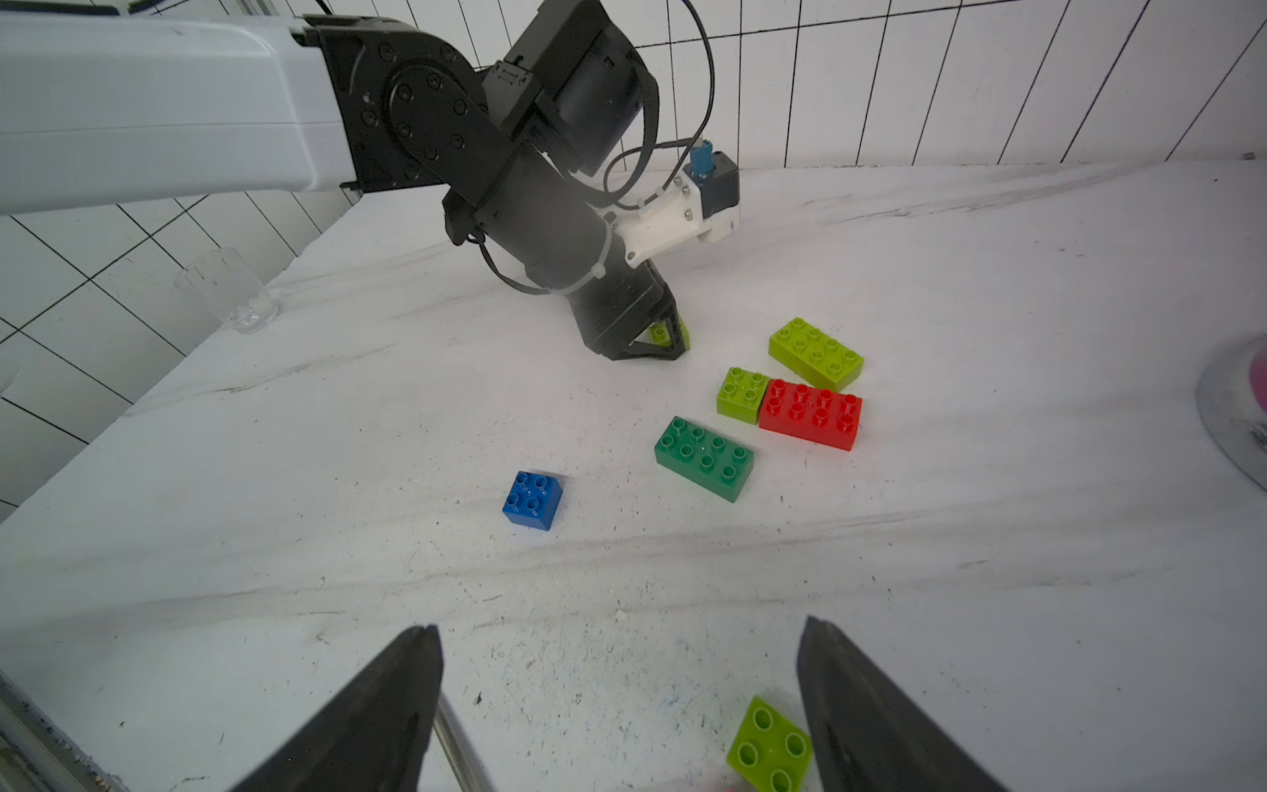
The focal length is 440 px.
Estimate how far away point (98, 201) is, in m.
0.178
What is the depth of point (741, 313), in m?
0.416
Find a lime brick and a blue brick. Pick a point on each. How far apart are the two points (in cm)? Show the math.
Lime brick: at (807, 350), depth ≈ 35.2 cm
Blue brick: at (534, 496), depth ≈ 32.1 cm
Offset in the image plane ≈ 23.4 cm
Depth offset = 35.2 - 32.1 = 3.1 cm
Distance = sqrt(offset in the image plane^2 + depth offset^2) = sqrt(23.4^2 + 3.1^2) = 23.6 cm
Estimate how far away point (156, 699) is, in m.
0.304
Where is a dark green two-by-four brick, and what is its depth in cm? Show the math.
Position in the image: (706, 457)
Edges: (662, 436), (746, 478)
Span in pixels = sqrt((746 - 662)^2 + (478 - 436)^2) = 94 px
True span ≈ 6.5 cm
Distance = focal length * true span / span in pixels = 440 * 6.5 / 94 = 30.4 cm
